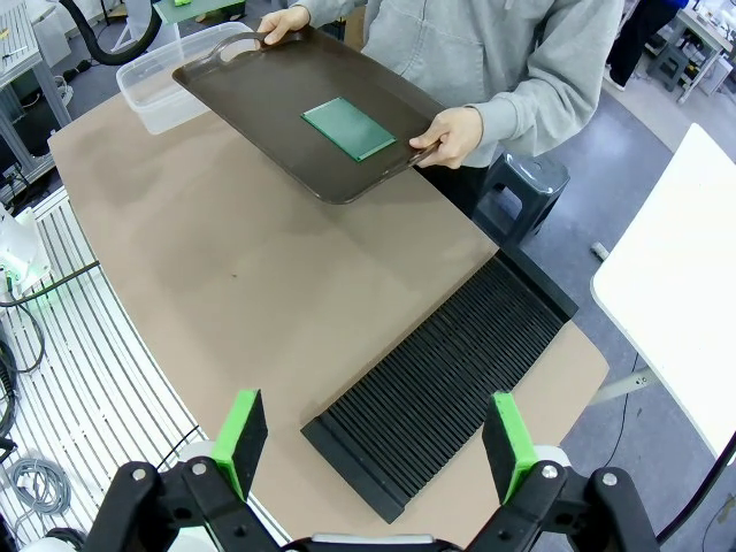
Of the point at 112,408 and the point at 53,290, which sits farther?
the point at 53,290

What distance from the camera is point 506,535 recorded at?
74 mm

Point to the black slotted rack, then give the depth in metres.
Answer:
[449, 385], 0.617 metres

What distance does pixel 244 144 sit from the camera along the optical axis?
2.577 feet

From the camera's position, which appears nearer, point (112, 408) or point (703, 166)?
point (112, 408)

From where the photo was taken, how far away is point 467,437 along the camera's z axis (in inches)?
23.03

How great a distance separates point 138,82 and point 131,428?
75.6 centimetres

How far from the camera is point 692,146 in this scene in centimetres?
105.8

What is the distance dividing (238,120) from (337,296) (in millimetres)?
323

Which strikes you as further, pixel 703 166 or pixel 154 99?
pixel 703 166

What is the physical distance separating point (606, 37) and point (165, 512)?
750 millimetres

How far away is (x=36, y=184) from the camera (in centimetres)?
156.1

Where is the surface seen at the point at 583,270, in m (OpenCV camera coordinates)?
(1.032, -0.071, 1.798)

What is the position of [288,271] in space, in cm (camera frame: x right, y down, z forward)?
(-13.3, -2.3, 68.0)

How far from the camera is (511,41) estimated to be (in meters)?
0.588

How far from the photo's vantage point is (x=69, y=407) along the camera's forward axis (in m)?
0.642

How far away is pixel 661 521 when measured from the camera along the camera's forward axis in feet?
4.328

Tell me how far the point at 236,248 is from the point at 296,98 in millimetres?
273
